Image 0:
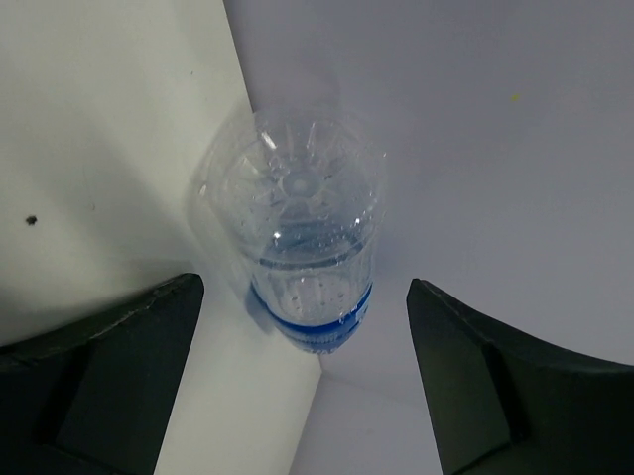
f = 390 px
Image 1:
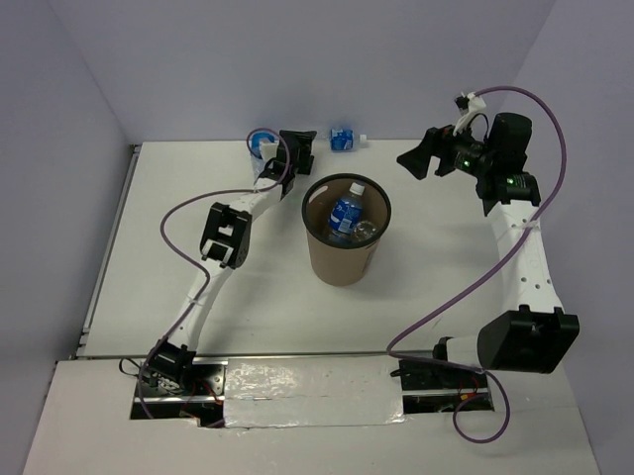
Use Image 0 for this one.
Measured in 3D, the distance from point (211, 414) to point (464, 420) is 152 mm.
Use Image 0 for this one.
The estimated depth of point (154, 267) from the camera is 122 mm.
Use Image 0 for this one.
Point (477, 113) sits 137 mm from the camera.
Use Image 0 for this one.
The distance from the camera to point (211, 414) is 203 mm.
